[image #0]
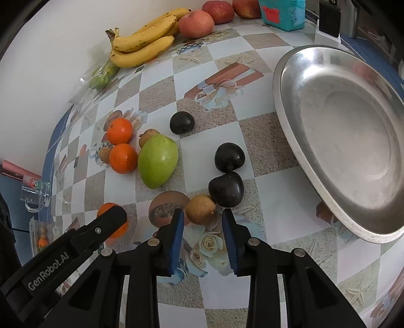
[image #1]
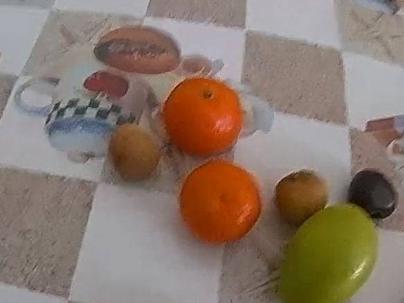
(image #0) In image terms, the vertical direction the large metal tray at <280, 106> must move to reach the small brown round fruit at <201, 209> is down.
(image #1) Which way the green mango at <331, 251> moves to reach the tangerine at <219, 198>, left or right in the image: left.
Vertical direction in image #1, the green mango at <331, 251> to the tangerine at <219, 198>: up.
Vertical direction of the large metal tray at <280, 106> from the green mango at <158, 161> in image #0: up
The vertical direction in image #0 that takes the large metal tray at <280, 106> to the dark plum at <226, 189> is down.
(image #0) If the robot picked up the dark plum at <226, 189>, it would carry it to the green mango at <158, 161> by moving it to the left in the frame.
